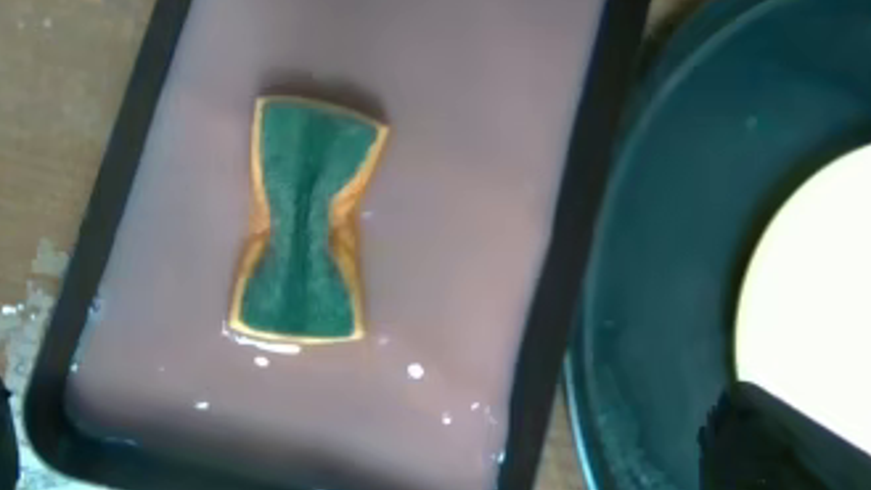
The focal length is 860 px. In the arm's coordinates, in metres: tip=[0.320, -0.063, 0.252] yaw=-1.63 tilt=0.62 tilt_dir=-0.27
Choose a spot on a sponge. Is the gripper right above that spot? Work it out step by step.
Sponge: pixel (311, 218)
Where the gripper would land: (266, 297)
Offset right in the image ≈ 0.017 m
Offset up in the image ≈ 0.030 m
Image right, in the arm's axes = (cos(yaw), sin(yaw)) = (cos(-1.63), sin(-1.63)) = (-0.059, -0.998)
Image up, in the arm's axes = (-sin(yaw), cos(yaw)) = (0.998, -0.059)
Move = offset right · image right + offset up · image up = 0.017 · (-0.059, -0.998) + 0.030 · (0.998, -0.059) = (0.029, -0.019) m
Goal = tip + move = (0.320, -0.063) + (0.029, -0.019) = (0.349, -0.082) m
Length of the move = √(0.029² + (-0.019)²) = 0.035 m
Lined up (within 0.02 m)? 0.035 ≥ 0.02, so no
